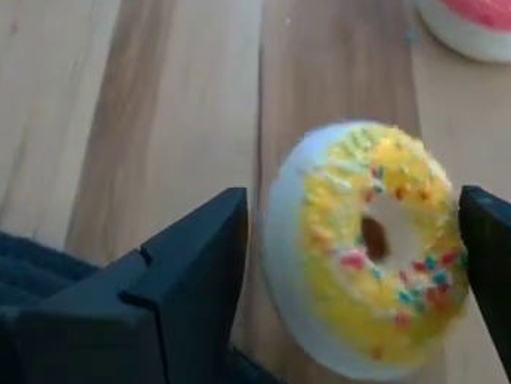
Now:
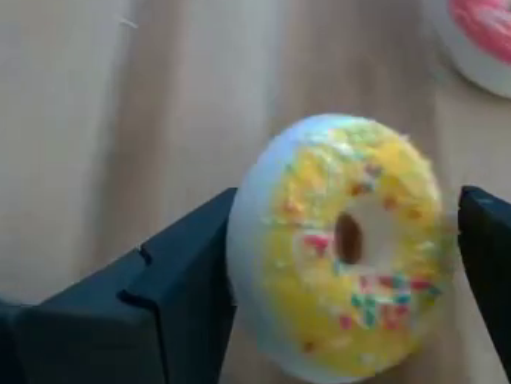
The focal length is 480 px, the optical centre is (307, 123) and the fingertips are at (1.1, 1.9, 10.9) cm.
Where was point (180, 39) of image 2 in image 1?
[174, 7]
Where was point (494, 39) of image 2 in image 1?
[466, 3]
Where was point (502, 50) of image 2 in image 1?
[474, 14]
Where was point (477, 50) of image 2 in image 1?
[451, 14]
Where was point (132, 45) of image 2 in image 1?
[126, 11]
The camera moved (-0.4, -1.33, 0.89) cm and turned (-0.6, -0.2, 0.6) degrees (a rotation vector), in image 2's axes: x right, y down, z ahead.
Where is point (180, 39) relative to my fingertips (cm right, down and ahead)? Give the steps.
Match in image 1: (174, 7)
Lens distortion: small
Corrected for the turn = (174, 7) rotated by (0.6, 0.2, -0.6) degrees = (174, 3)
Parallax in y = 3 - 39 = -36 px
Pixels from centre = 3 - 123 = -120 px
Depth = (focal length × move down - pixels from centre × move ahead) / parallax = (480 × (-1.33) - (-120) × 0.89) / (-36) = (-638.4 - (-106.8)) / (-36) = -531.6 / (-36) = 14.8 cm
Right of the camera = (x - centre x) × depth / focal length = (180 - 307) × 14.8 / 480 = -3.9 cm
Down from the camera = (y - centre y) × depth / focal length = (39 - 123) × 14.8 / 480 = -2.6 cm
Offset = (right, down, depth) - fingertips = (-3.9, -2.6, 14.8) - (1.1, 1.9, 10.9) = (-5.0, -4.5, 3.9) cm
Would the fingertips close on that exact spot? no
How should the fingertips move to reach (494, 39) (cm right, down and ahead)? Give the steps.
Match in image 1: (466, 3)
Lens distortion: small
Corrected for the turn = (466, 3) rotated by (0.6, 0.2, -0.6) degrees = (467, -4)
Parallax in y = -4 - 39 = -43 px
Pixels from centre = -4 - 123 = -127 px
Depth = (focal length × move down - pixels from centre × move ahead) / parallax = (480 × (-1.33) - (-127) × 0.89) / (-43) = (-638.4 - (-113.03)) / (-43) = -525.37 / (-43) = 12.2 cm
Right of the camera = (x - centre x) × depth / focal length = (494 - 307) × 12.2 / 480 = 4.8 cm
Down from the camera = (y - centre y) × depth / focal length = (39 - 123) × 12.2 / 480 = -2.1 cm
Offset = (right, down, depth) - fingertips = (4.8, -2.1, 12.2) - (1.1, 1.9, 10.9) = (3.7, -4.0, 1.3) cm
Would the fingertips close on that exact spot? no
